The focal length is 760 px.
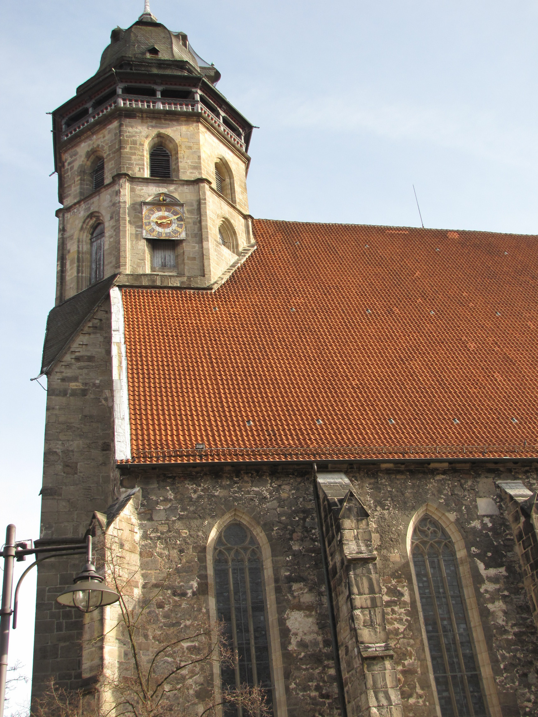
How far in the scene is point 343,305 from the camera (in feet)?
58.7

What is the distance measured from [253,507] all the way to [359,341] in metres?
5.47

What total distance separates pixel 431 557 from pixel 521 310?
8270 millimetres

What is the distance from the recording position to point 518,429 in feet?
47.8

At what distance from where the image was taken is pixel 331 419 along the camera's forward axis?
46.5ft

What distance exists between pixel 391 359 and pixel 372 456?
11.7 feet

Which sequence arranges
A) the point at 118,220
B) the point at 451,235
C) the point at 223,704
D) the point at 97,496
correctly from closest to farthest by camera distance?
the point at 223,704
the point at 97,496
the point at 118,220
the point at 451,235

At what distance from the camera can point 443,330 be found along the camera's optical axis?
57.7 ft

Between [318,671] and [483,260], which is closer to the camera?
[318,671]

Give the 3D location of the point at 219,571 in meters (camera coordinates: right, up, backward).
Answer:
(-0.80, -3.42, -12.18)

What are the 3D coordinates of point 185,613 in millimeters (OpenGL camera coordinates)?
(-1264, -3881, -11555)

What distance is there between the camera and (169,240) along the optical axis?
18.5m

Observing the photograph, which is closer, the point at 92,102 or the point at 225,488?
the point at 225,488

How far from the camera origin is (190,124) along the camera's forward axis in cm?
2023

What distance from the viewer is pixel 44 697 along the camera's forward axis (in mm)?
11828

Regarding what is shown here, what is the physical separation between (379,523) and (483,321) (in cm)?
733

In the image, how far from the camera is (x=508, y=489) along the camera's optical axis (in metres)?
13.2

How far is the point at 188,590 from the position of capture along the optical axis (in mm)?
11758

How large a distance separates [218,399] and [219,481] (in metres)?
2.01

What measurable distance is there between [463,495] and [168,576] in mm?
5332

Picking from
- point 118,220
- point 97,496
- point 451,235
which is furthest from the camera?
point 451,235

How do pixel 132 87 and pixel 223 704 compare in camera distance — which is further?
pixel 132 87

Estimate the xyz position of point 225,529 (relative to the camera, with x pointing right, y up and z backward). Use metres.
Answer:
(-0.72, -2.82, -12.49)
